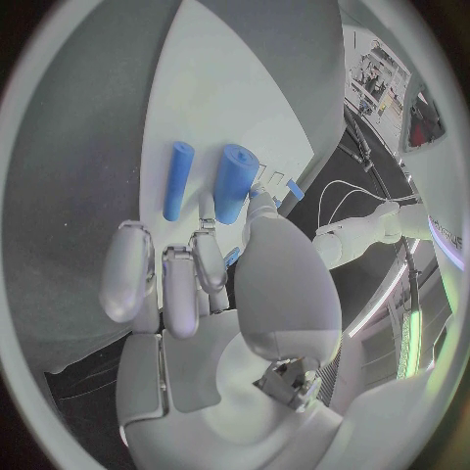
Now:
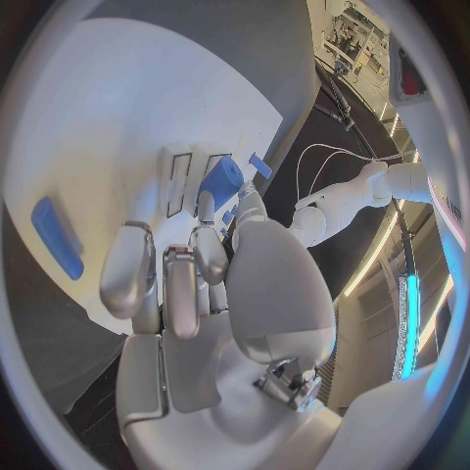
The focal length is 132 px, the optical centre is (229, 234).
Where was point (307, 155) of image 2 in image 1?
[329, 190]
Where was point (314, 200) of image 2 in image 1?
[333, 229]
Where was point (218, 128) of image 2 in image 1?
[278, 153]
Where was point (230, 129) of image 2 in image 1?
[283, 155]
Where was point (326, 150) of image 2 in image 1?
[346, 187]
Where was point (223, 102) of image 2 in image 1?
[285, 136]
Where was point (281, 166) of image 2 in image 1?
[304, 196]
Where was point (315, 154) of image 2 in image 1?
[336, 190]
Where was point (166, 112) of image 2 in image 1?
[261, 132]
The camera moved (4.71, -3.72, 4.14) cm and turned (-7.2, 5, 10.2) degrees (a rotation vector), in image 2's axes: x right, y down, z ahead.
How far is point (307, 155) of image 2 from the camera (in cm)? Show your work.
In image 1: (329, 190)
Lens distortion: too large to triangulate
Estimated depth ≈ 56.7 cm
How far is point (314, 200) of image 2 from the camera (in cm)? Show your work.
In image 1: (333, 229)
Lens distortion: too large to triangulate
Estimated depth ≈ 31.2 cm
